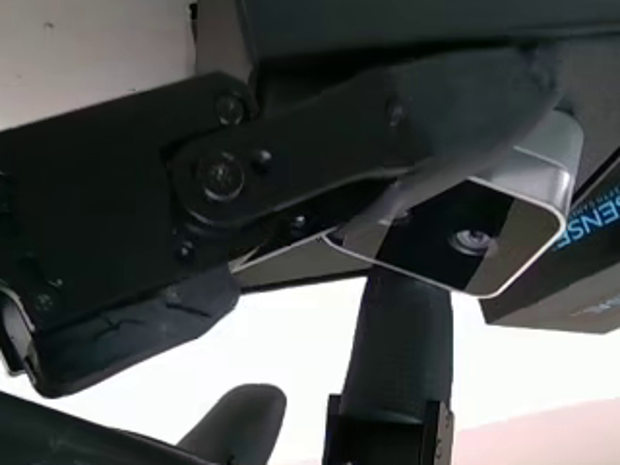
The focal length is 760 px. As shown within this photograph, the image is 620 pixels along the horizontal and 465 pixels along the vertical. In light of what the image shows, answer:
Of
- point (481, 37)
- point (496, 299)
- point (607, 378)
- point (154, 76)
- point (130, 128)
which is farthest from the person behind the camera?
point (607, 378)

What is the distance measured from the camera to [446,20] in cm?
11.9

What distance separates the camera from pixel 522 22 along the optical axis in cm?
12.1

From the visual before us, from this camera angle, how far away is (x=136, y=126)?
0.09 metres

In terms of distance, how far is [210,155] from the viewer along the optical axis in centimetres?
8.8

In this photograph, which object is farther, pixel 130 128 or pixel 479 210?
pixel 479 210

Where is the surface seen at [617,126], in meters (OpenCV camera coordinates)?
(0.060, -0.020, 0.153)

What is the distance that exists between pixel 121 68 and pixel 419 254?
0.240 ft

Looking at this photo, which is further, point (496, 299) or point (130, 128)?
point (496, 299)

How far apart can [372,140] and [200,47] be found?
0.220 ft

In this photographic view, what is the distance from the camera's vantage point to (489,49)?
11.9cm

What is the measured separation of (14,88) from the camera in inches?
6.25

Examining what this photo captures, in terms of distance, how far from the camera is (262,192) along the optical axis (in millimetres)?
90

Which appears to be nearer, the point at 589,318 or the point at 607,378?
the point at 589,318

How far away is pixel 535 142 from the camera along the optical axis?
13.5cm

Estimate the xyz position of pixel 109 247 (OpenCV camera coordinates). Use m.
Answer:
(-0.022, 0.002, 0.083)

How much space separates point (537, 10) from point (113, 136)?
72 millimetres

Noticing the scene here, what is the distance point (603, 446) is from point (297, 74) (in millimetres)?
1003

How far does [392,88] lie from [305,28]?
2.0cm

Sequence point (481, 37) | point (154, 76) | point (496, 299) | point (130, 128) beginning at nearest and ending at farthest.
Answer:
point (130, 128) → point (481, 37) → point (154, 76) → point (496, 299)

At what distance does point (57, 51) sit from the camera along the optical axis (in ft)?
0.50

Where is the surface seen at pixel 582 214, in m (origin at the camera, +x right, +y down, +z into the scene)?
(0.085, -0.005, 0.243)
